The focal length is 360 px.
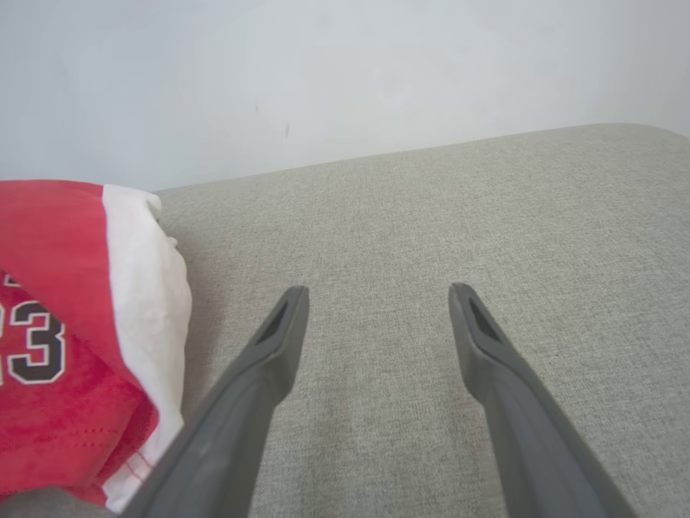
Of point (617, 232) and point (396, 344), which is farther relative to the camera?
point (617, 232)

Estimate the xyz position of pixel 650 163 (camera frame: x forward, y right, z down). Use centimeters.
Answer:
(25.5, 24.8, -7.8)

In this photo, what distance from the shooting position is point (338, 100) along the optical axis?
18.86 inches

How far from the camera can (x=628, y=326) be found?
145 millimetres

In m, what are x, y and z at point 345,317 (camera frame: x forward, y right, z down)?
(0.181, 0.000, 0.030)

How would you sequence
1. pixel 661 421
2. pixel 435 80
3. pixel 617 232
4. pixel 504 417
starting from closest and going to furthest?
pixel 504 417, pixel 661 421, pixel 617 232, pixel 435 80

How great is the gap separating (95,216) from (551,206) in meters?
0.260

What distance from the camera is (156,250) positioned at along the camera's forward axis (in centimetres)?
17.0

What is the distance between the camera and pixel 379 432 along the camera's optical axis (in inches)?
5.37

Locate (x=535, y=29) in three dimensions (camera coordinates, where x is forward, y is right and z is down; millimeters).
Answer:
(411, 238, -289)

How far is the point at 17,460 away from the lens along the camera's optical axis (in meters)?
0.127

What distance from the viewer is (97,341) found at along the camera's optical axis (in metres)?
0.140

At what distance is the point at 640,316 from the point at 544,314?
0.044 meters

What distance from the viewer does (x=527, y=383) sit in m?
0.067

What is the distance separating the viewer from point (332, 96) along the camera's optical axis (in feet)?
1.563

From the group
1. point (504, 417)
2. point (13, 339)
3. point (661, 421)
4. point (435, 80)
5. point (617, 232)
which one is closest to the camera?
point (504, 417)

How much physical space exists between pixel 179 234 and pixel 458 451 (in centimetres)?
24.3

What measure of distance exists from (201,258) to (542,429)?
0.231 m

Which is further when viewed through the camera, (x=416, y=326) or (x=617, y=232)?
(x=617, y=232)

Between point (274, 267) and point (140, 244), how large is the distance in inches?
2.90

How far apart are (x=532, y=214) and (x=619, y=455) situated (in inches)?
5.86

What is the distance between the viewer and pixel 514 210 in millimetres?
227

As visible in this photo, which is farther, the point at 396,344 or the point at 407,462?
the point at 396,344
